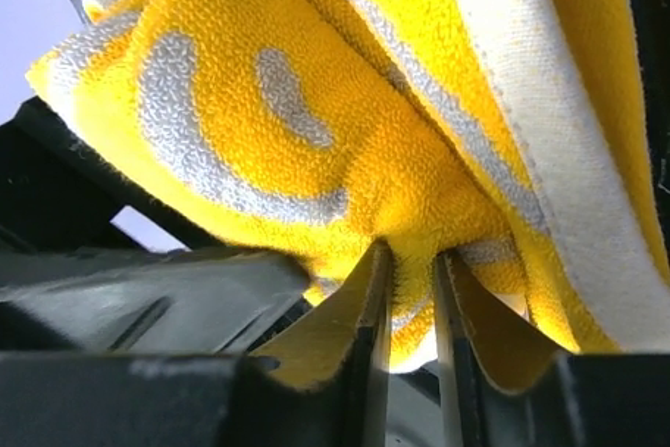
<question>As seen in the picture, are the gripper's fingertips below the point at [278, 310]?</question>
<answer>no</answer>
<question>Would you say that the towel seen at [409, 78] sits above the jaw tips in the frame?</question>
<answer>yes</answer>
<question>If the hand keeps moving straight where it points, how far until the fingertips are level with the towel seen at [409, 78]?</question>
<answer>0.7 centimeters</answer>
